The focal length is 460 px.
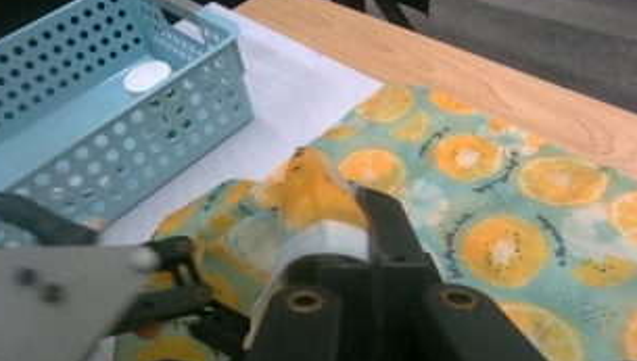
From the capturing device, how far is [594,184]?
0.289 m

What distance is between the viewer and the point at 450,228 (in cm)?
29.4

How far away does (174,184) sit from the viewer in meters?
0.367

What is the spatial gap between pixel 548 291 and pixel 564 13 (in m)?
1.520

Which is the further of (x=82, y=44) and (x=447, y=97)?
(x=82, y=44)

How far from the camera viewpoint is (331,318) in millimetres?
67

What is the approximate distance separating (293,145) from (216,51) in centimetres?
9.4

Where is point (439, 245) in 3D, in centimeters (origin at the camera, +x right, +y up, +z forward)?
(7.7, -4.1, 28.7)

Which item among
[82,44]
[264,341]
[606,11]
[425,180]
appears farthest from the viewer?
[606,11]

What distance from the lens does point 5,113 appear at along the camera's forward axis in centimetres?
44.1

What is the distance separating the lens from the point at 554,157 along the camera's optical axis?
311mm

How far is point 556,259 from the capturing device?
266 millimetres

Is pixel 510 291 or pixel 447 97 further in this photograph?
pixel 447 97

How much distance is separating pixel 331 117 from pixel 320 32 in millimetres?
166

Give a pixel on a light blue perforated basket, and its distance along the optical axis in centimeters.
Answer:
(82, 109), 46.6 centimeters

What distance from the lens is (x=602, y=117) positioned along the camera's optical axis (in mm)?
354

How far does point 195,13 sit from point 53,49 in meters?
0.173

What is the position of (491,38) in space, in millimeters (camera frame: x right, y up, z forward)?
(554, 453, 1477)
